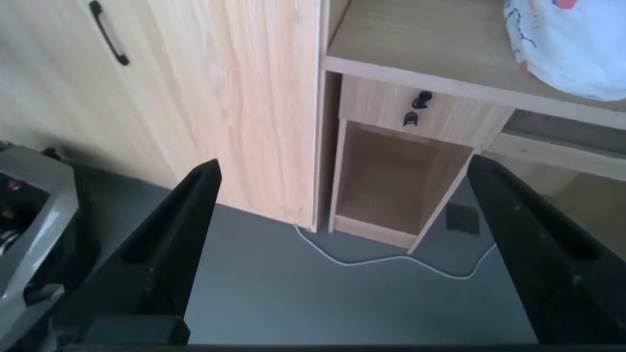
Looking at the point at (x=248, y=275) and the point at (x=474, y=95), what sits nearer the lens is the point at (x=474, y=95).
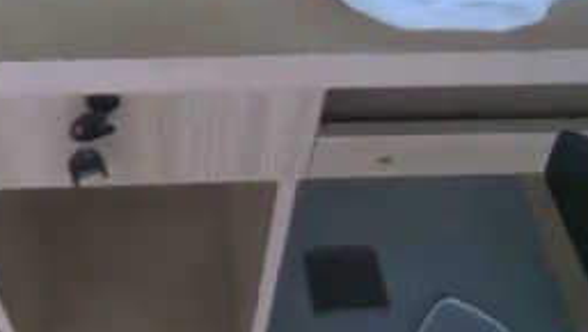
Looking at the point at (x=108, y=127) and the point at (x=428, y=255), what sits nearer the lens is the point at (x=108, y=127).
